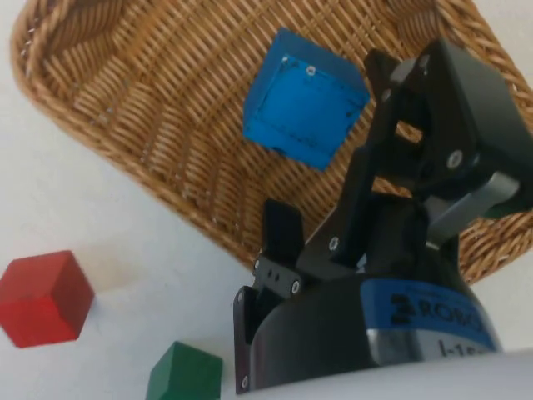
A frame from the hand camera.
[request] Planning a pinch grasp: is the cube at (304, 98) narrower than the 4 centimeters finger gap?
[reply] No.
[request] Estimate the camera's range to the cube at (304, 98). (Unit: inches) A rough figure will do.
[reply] Roughly 10 inches from the viewpoint.
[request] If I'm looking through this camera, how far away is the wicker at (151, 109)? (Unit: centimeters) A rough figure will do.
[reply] 30 centimeters or so.
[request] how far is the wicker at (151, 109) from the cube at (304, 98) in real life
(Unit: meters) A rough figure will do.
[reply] Estimated: 0.10 meters.
